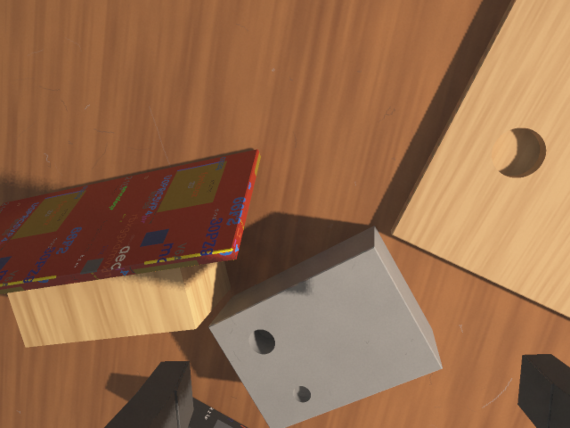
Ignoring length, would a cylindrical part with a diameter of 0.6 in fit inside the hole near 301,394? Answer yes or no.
no
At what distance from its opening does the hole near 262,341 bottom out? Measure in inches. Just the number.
0.6
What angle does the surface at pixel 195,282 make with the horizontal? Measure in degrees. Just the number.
90
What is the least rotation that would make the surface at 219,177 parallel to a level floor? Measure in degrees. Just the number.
62
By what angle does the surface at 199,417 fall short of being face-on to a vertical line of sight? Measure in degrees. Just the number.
90
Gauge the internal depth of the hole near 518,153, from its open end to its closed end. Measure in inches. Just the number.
0.3
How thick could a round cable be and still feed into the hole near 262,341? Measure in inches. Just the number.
0.5
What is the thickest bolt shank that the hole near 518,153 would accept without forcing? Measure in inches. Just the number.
0.9
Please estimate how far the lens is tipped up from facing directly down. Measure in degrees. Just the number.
17
